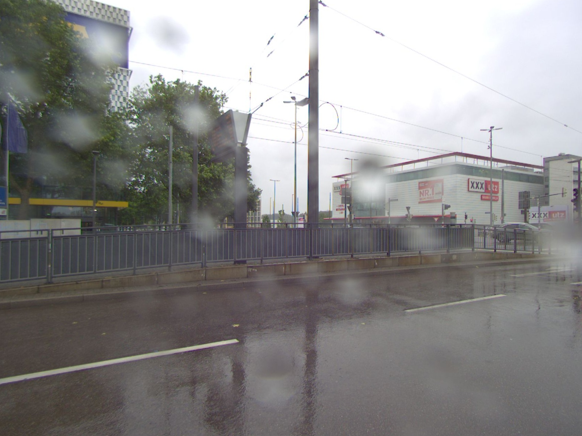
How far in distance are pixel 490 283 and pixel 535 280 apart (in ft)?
11.8

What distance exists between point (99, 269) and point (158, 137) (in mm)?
31476

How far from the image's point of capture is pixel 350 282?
9961 millimetres

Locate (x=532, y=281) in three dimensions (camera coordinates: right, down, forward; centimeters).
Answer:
(1044, 266, 1553)

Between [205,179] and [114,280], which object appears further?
[205,179]

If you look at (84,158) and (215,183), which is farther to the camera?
(215,183)

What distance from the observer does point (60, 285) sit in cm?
646

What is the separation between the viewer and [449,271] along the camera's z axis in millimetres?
12316

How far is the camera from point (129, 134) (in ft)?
121

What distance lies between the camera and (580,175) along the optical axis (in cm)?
2058

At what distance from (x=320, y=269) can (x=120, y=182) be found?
27330 mm

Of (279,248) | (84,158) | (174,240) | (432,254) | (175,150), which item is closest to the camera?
(174,240)

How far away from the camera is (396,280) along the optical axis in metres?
10.8

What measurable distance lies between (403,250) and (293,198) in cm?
2575

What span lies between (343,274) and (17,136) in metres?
30.5

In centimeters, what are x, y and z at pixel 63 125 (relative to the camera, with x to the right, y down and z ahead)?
(-1815, -713, 2888)

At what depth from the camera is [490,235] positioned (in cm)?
1387

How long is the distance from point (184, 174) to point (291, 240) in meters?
28.7

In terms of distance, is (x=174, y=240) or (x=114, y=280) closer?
(x=114, y=280)

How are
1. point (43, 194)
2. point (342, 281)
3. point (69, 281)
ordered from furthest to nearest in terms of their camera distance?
1. point (43, 194)
2. point (342, 281)
3. point (69, 281)

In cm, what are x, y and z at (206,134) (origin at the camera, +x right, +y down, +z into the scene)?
(-230, -218, 982)

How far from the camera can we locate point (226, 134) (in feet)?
29.3

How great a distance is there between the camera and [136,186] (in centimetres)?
3545
